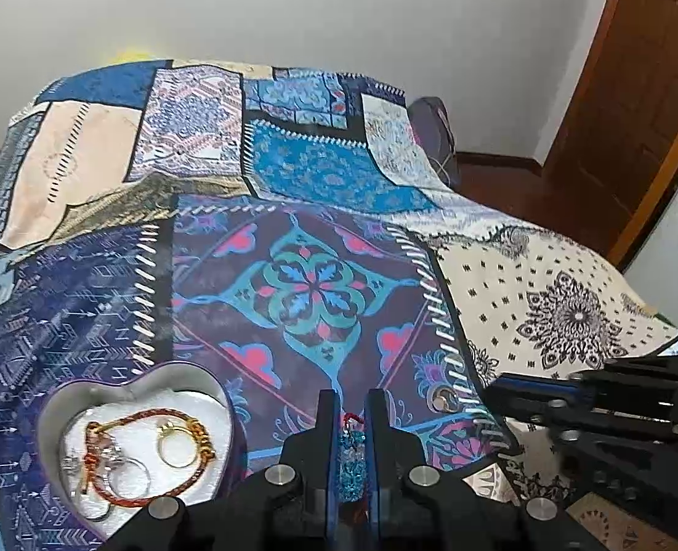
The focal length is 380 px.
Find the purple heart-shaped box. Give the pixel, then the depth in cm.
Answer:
[73,415], 14.4 cm

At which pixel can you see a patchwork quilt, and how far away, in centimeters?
(316, 292), 24.8 centimeters

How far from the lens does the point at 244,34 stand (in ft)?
3.71

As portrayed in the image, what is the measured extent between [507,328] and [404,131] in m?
0.55

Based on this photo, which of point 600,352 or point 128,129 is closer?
point 600,352

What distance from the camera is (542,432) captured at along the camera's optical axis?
0.706 ft

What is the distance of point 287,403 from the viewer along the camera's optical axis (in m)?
0.20

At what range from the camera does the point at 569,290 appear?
0.943 ft

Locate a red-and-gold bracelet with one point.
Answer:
[150, 452]

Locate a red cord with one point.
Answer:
(351, 458)

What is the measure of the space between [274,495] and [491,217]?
1.394 feet

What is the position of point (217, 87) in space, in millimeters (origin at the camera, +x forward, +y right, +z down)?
(593, -218, -338)

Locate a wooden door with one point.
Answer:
(655, 64)

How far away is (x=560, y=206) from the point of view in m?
1.85

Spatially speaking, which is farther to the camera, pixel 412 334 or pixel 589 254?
pixel 589 254

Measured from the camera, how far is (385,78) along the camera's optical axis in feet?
4.70

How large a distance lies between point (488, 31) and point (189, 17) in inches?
48.98

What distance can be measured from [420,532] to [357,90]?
2.484 ft

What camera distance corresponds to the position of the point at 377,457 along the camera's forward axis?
0.267 ft

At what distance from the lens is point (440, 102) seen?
4.855 feet

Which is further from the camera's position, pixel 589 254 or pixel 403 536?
pixel 589 254

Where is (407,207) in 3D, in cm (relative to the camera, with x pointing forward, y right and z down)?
(51.0, 9.3, -9.4)
